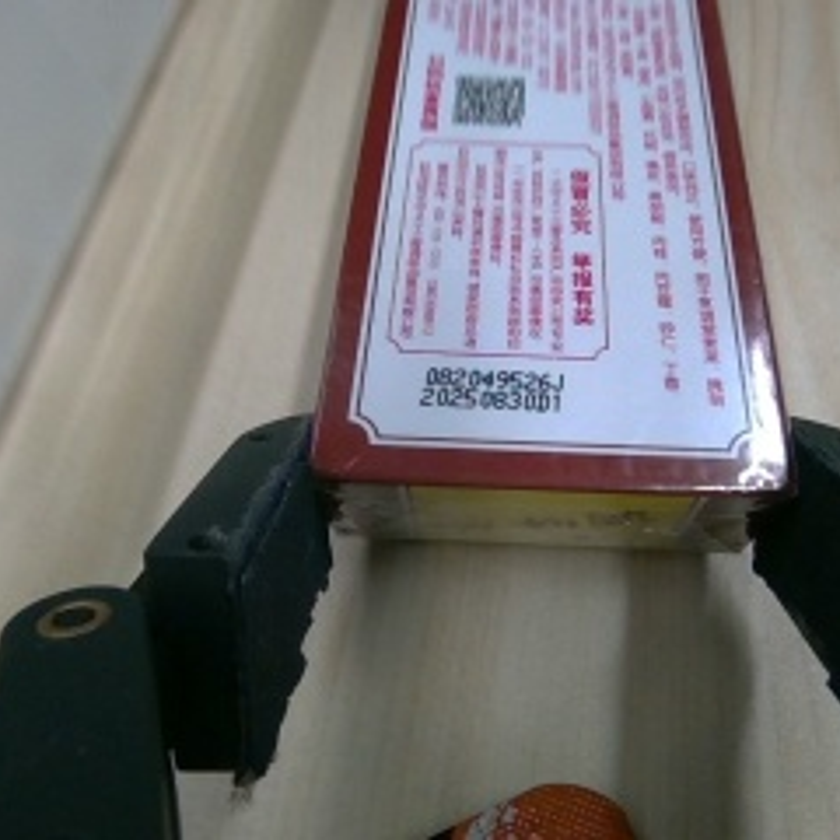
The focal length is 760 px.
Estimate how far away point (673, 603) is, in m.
0.11
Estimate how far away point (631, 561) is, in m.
0.12
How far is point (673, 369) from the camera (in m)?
0.09
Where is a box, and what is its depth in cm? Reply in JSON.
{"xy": [554, 407], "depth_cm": 8.5}
